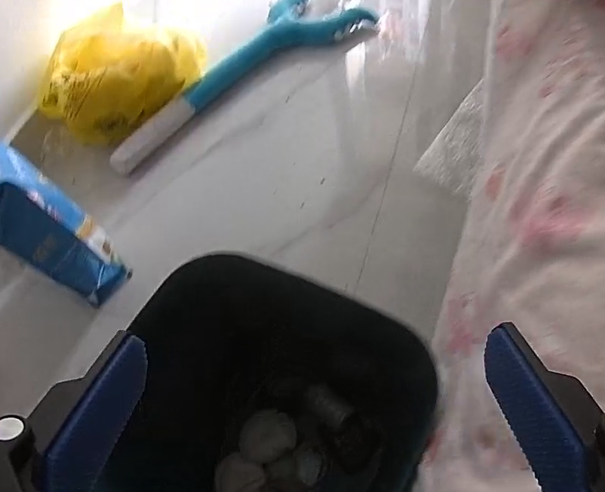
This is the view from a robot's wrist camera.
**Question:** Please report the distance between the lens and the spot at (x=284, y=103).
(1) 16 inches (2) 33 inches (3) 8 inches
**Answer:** (2) 33 inches

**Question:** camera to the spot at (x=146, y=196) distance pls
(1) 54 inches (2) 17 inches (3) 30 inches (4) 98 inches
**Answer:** (3) 30 inches

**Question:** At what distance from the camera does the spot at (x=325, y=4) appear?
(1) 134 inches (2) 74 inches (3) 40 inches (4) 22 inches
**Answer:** (3) 40 inches

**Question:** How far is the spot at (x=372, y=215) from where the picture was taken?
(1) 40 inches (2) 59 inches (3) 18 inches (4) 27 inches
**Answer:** (4) 27 inches

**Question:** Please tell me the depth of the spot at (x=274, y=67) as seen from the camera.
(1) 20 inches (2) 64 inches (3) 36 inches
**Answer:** (3) 36 inches

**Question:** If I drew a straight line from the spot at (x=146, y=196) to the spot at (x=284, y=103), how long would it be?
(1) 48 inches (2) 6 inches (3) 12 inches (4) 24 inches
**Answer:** (3) 12 inches

